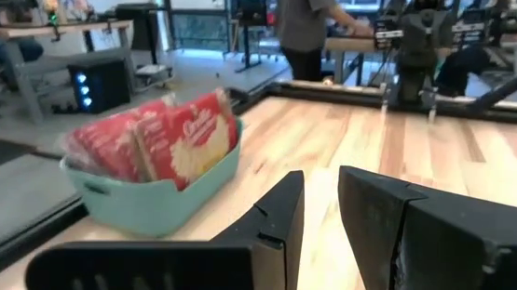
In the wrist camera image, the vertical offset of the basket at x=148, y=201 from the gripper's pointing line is eleven centimetres down.
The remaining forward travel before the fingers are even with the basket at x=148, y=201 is sixteen centimetres.
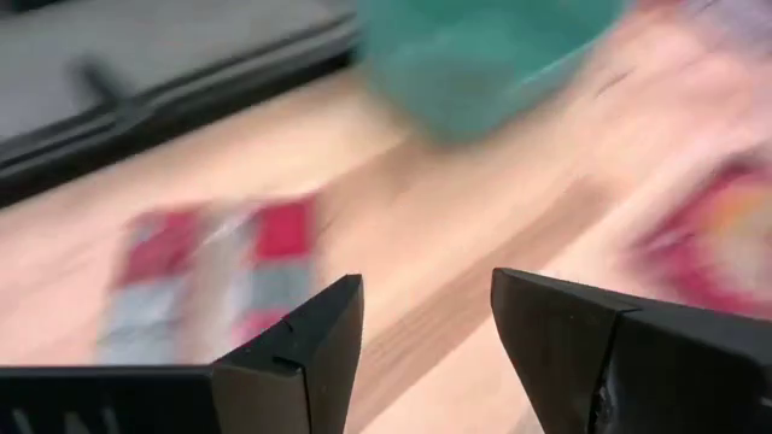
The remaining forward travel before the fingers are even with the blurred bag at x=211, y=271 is nine centimetres.
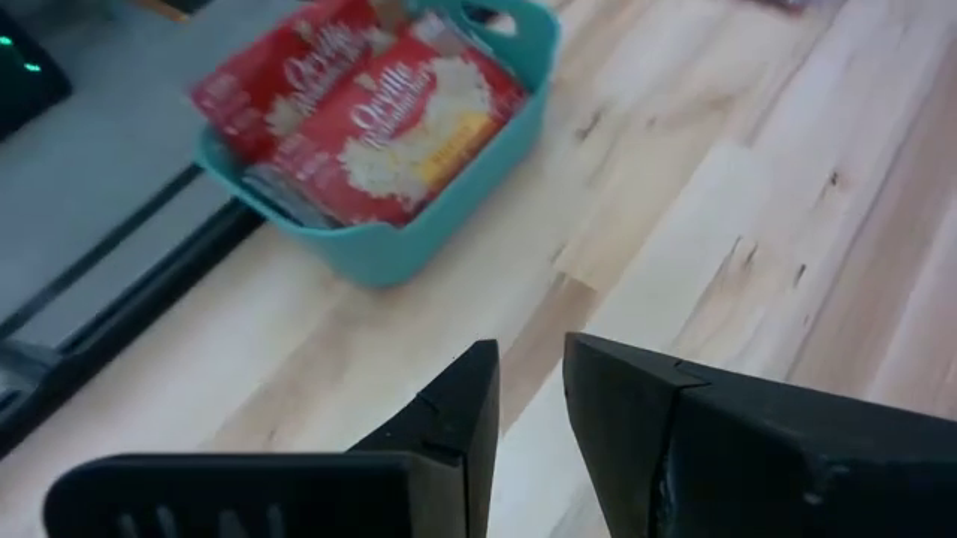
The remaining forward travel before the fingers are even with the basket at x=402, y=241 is fifteen centimetres.
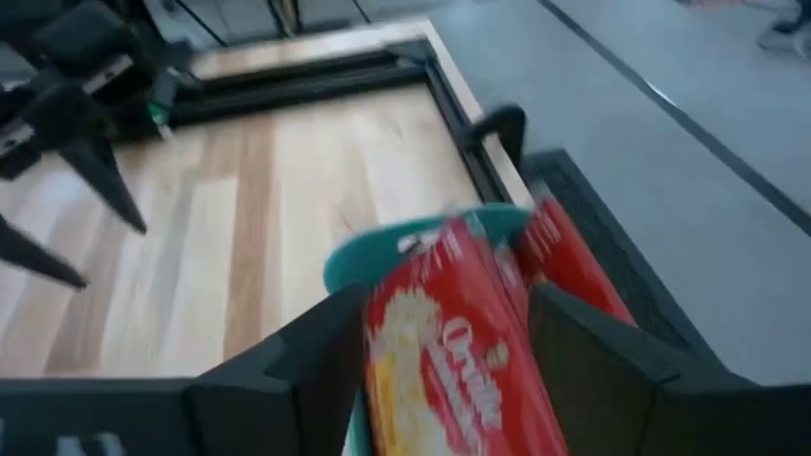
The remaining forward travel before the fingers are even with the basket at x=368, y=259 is fourteen centimetres.
